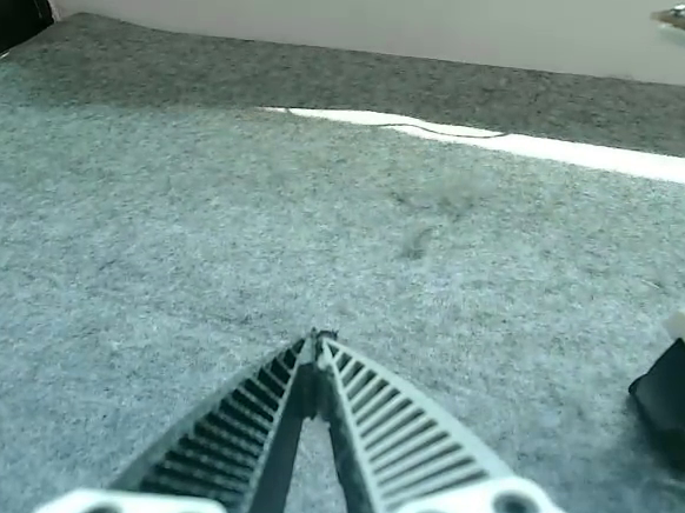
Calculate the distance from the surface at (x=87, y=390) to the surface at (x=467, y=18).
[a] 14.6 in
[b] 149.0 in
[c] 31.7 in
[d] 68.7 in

a

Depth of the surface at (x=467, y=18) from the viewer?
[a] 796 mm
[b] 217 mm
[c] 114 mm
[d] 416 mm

d

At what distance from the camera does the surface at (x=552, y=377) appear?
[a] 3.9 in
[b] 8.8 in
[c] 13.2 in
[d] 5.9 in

b

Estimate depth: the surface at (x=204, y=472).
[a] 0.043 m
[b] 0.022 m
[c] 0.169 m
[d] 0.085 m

d

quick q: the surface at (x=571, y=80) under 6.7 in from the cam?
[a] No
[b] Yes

a

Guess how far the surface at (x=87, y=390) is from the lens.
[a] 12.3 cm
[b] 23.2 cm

b

